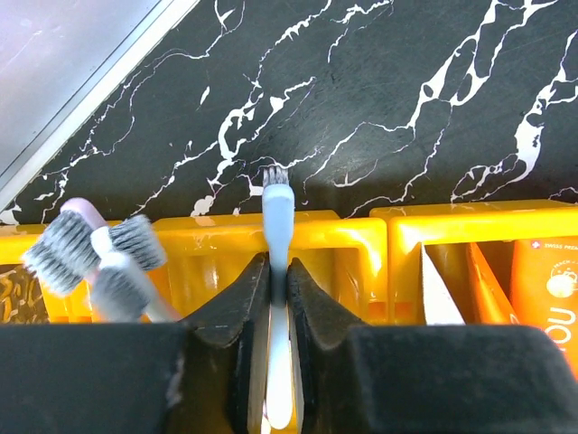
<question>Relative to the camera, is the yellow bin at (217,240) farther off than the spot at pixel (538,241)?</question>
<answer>Nope</answer>
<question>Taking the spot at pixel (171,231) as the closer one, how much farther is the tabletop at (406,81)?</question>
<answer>6cm</answer>
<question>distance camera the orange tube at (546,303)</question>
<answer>16cm</answer>
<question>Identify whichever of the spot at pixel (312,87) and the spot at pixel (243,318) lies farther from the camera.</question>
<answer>The spot at pixel (312,87)</answer>
